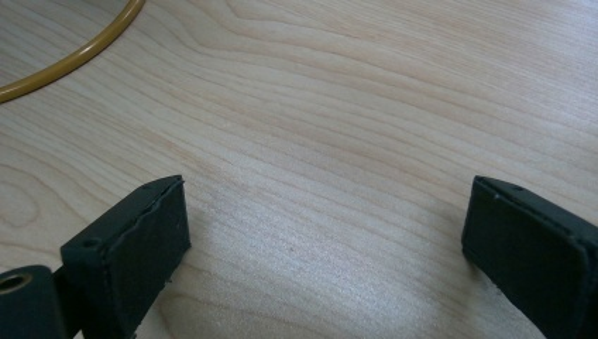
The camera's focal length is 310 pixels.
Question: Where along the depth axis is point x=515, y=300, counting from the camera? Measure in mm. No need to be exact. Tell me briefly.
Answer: Approximately 70 millimeters.

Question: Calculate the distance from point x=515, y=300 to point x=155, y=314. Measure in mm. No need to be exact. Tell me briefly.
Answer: Just about 93 millimeters.

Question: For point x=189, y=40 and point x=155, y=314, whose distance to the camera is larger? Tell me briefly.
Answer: Point x=189, y=40 is deeper.

